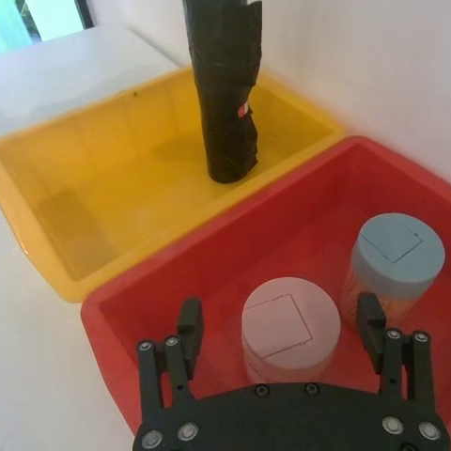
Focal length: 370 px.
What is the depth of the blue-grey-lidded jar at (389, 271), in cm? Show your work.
Actual size ≈ 4.3 cm
Endpoints: (351, 263), (432, 282)
Size in the image = sqrt((432 - 351)^2 + (282 - 263)^2) = 83 px
Distance = focal length * actual size / size in the image = 370 * 4.3 / 83 = 19.2 cm
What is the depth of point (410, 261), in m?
0.190
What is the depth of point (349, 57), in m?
0.273
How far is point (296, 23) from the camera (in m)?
0.301
